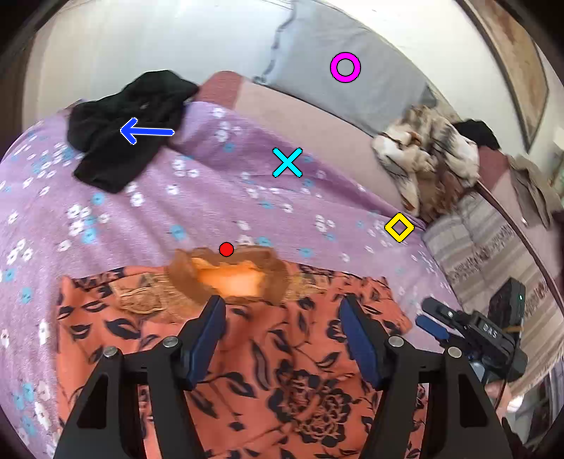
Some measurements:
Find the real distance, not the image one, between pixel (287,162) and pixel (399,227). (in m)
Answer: 0.42 metres
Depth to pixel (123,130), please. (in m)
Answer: 0.27 metres
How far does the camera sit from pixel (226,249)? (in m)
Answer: 0.30 metres
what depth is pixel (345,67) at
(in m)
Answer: 0.46 metres
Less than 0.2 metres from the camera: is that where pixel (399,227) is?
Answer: nope
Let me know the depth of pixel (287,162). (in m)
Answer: 0.47 metres
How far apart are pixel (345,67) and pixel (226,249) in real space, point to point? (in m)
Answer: 0.61 metres
